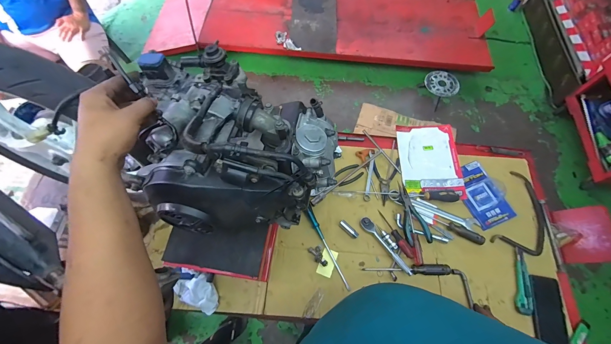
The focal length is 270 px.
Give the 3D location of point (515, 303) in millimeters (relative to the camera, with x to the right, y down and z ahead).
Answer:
(571, 357, 721)

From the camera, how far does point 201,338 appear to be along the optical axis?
4.182ft

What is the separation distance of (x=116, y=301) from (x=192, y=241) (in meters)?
0.34

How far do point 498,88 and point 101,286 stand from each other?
2.36m

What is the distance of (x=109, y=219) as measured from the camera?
0.988 ft

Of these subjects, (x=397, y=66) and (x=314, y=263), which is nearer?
(x=314, y=263)

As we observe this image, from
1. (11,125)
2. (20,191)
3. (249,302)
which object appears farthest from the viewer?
(20,191)

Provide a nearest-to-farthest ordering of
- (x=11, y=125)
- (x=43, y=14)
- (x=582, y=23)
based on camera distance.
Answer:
(x=11, y=125) < (x=43, y=14) < (x=582, y=23)

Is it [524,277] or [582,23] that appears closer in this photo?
[524,277]

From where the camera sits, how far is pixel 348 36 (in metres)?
1.93

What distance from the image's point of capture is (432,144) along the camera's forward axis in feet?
3.00

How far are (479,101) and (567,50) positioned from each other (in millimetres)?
619

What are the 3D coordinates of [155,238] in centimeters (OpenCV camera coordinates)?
(-43.7, 19.4, 77.6)

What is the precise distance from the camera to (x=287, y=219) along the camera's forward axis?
0.60 m

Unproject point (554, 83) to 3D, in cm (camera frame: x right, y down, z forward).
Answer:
(176.4, -62.6, 188.1)

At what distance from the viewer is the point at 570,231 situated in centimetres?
78.5

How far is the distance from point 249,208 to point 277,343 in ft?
3.63

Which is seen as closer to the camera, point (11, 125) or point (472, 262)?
point (11, 125)

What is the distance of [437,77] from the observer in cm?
175.9

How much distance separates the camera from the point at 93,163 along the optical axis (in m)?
0.31

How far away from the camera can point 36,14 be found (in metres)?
1.26

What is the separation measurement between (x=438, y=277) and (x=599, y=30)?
200.4 centimetres

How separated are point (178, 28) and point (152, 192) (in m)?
2.07
